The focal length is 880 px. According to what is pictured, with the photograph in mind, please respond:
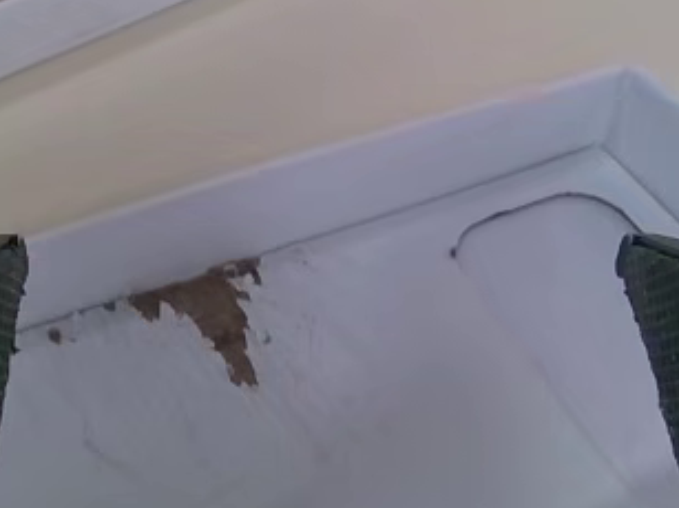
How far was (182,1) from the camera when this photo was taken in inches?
9.90

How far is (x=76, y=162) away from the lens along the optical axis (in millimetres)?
205

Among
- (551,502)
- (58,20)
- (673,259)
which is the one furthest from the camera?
(58,20)

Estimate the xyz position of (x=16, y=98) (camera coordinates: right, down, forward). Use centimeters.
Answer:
(-8.4, -4.1, 21.8)

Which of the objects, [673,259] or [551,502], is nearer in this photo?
[673,259]

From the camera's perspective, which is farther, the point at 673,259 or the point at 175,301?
the point at 175,301

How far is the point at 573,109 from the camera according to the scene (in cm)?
20.4

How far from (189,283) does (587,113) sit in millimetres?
100

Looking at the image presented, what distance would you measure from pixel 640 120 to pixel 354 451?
0.106 m

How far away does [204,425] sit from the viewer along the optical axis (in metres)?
0.161

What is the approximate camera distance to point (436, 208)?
204mm

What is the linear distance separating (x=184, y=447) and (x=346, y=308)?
0.147 ft

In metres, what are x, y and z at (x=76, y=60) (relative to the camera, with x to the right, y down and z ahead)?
(-0.072, -0.053, 0.231)

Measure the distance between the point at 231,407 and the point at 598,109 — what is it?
11.1 centimetres

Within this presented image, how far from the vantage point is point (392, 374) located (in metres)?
0.172

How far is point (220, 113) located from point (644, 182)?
0.103 meters

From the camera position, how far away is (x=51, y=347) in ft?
0.554

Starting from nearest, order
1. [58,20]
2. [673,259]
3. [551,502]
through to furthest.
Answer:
1. [673,259]
2. [551,502]
3. [58,20]

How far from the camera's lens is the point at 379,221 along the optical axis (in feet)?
0.654

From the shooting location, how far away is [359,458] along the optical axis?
0.159m

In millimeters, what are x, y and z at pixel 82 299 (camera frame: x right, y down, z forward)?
(-51, 9, 172)

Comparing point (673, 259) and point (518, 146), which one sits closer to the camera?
point (673, 259)
